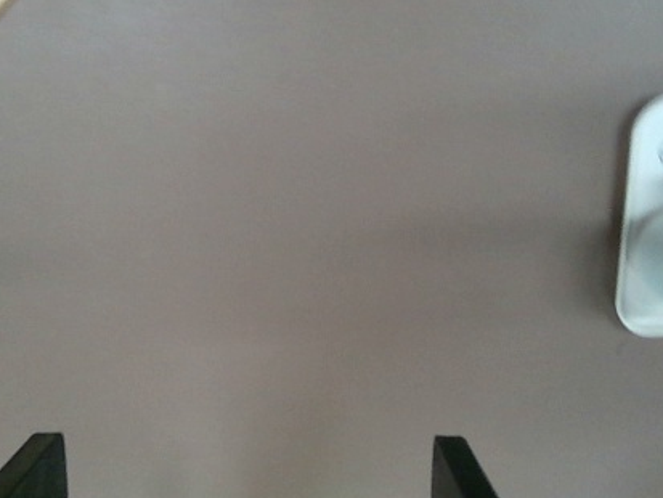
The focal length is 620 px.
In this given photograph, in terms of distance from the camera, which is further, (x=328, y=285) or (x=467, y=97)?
(x=328, y=285)

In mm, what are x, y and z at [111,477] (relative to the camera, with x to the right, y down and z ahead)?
(-240, 250, 666)

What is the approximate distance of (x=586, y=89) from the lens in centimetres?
54.5

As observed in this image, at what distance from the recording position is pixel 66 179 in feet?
1.866

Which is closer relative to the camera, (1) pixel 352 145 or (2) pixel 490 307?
(1) pixel 352 145

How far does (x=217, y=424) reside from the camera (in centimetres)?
64.5

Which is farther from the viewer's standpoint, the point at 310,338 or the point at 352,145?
the point at 310,338

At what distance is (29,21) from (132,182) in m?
0.166

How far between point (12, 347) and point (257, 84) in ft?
1.215

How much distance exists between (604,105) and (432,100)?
0.147 metres

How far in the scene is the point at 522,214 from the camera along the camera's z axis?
57.8 centimetres

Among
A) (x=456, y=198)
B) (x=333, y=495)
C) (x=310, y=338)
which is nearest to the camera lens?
(x=456, y=198)

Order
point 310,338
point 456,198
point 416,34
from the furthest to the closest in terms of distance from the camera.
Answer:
1. point 310,338
2. point 456,198
3. point 416,34

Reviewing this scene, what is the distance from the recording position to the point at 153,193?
572 mm

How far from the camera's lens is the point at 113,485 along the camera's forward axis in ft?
2.196

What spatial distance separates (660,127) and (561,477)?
36.0cm

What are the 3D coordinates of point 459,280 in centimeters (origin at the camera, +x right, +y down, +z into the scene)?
(12.0, 2.9, 59.7)

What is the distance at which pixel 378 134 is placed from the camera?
556 millimetres

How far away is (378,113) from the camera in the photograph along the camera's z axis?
1.806 feet

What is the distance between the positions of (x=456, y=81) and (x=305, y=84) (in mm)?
131

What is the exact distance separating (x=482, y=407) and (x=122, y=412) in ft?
1.212

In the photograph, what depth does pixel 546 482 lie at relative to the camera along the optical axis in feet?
2.171

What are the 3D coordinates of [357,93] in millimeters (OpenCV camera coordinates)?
(22, -136, 546)
